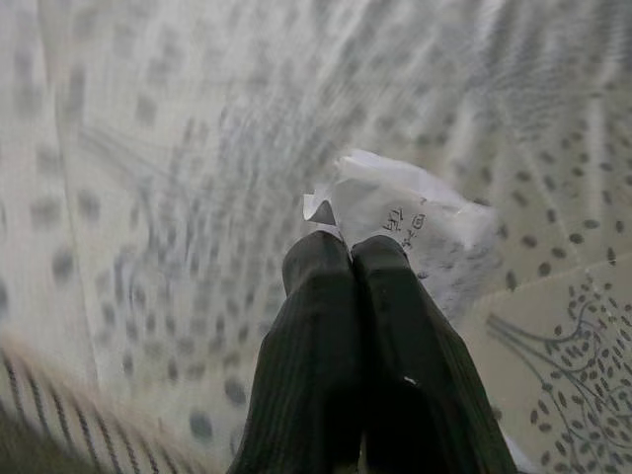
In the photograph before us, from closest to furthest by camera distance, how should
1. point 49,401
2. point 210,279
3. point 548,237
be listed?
point 49,401 → point 210,279 → point 548,237

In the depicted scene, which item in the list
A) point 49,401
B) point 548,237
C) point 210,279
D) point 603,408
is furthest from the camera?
point 548,237

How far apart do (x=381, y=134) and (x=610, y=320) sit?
0.396 ft

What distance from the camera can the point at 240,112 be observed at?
0.152 m

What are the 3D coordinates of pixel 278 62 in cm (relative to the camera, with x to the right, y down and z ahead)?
(-1.5, -7.2, 16.7)

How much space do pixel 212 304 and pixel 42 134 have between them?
0.250 ft

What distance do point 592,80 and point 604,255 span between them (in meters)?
0.117

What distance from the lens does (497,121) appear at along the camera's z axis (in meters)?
0.193

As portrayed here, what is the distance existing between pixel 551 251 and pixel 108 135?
0.176 metres

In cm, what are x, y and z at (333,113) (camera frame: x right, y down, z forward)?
(0.8, -4.9, 16.2)

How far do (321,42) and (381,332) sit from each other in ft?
0.501

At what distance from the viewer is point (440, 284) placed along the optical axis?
0.138 m

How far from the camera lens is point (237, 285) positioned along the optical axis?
126mm

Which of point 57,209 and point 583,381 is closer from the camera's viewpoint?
point 57,209

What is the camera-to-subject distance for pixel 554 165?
0.194 meters

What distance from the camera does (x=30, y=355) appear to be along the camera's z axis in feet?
0.338

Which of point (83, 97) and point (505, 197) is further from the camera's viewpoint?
point (505, 197)

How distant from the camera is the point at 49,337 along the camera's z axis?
0.106 m

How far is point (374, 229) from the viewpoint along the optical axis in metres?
0.129

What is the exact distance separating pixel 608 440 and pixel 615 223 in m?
0.100

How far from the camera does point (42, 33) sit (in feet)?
0.463

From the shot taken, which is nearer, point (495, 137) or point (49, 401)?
point (49, 401)

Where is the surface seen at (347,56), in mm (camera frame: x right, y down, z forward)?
(15, -80, 180)
